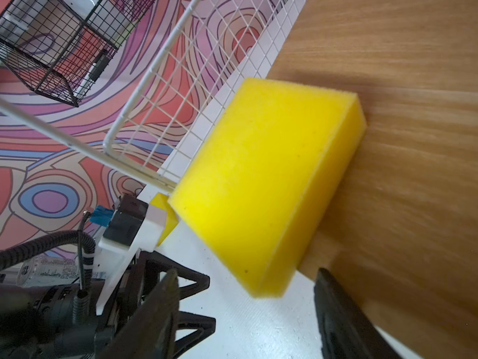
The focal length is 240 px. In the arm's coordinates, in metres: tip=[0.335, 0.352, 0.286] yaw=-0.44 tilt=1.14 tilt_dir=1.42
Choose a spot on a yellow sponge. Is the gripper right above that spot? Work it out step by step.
Yellow sponge: pixel (255, 189)
Going straight down, the gripper lands at: (240, 282)
Error right in the image ≈ 0.010 m
Error up in the image ≈ 0.032 m
Image right, in the arm's axes = (cos(yaw), sin(yaw)) = (cos(-0.44), sin(-0.44)) = (0.905, -0.426)
Image up, in the arm's axes = (-sin(yaw), cos(yaw)) = (0.426, 0.905)
Move = error right · image right + error up · image up = 0.010 · (0.905, -0.426) + 0.032 · (0.426, 0.905) = (0.023, 0.025) m
New position = tip + move = (0.335, 0.352) + (0.023, 0.025) = (0.358, 0.377) m
Length of the move = √(0.023² + 0.025²) = 0.034 m
Lined up (within 0.02 m)? 0.034 ≥ 0.02, so no
